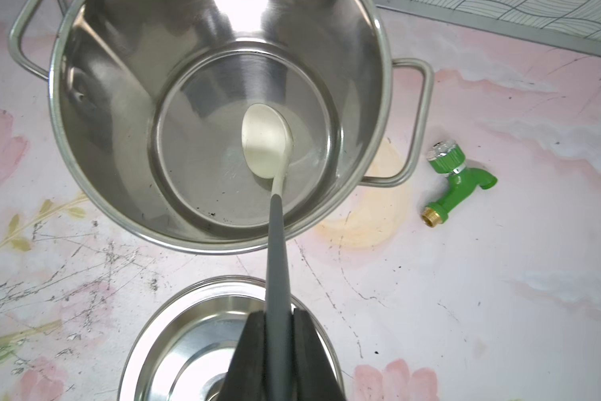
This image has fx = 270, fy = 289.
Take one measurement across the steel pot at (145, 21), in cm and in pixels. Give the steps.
True size ≈ 28.5 cm
Edges: (48, 96), (430, 96)
Apparent size = 430 − 48 = 382 px
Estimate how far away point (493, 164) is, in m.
0.367
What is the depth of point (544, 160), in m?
0.368
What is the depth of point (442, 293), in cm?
33.9
